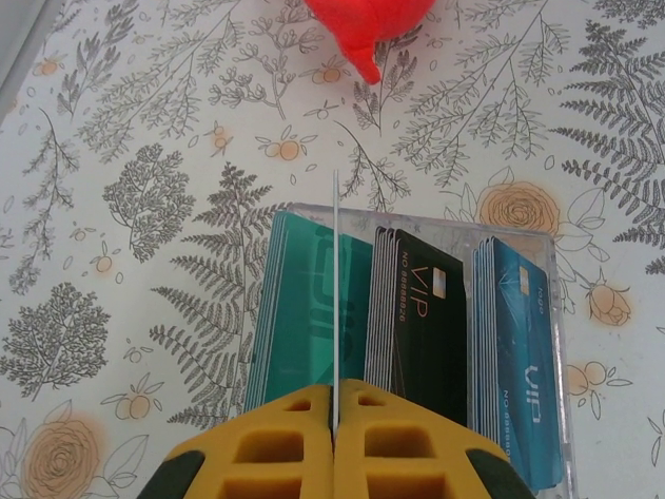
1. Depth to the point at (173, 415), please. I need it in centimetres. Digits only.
19.6
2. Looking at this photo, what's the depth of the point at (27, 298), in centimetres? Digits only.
22.6
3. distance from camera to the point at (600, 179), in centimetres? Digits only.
21.2
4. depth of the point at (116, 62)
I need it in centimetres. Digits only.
28.2
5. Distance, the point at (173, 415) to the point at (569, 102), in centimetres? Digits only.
26.5
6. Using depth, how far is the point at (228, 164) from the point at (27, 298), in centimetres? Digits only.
13.4
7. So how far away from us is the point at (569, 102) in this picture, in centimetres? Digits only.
23.0
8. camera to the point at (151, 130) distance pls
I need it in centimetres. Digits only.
25.7
